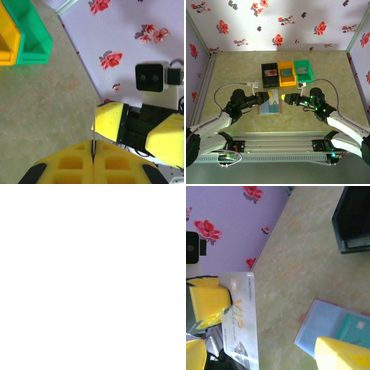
Query: Is the teal credit card at [361, 332] located at the right of the gripper, in this picture? (yes/no)
Result: yes
Query: The silver credit card at [242, 324], relative to the gripper: left side or right side? Reply in plain English.
Result: It's left for the silver credit card at [242, 324].
Query: How far forward, along the gripper's axis, is the silver credit card at [242, 324] from the tips of the jaws? Reply in plain English.
Result: 46 mm forward.
Query: Tell the distance of the fingers tips to the card holder at [318, 321]. Reply in plain English.
Result: roughly 229 mm
Query: Where along the depth axis is the teal credit card at [361, 332], counting from the camera? Reply in plain English.
Result: 230 mm, roughly.
